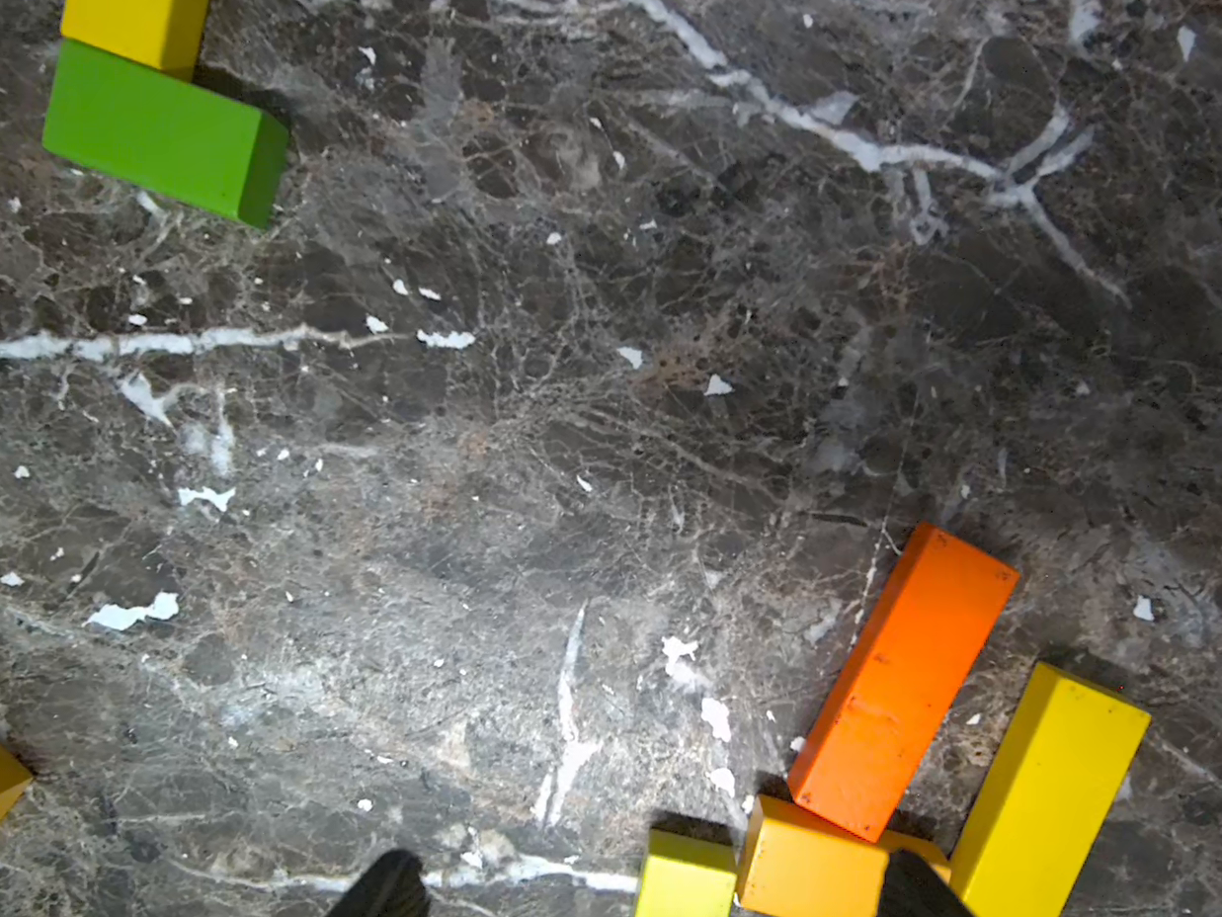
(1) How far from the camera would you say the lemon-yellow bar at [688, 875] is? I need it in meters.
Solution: 0.207 meters
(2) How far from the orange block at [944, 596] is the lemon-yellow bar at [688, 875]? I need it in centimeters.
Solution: 11.2 centimeters
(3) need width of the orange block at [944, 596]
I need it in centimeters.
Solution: 3.2 centimeters
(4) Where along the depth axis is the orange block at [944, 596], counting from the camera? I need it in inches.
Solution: 7.7 inches
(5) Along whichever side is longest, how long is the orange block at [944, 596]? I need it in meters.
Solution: 0.089 meters
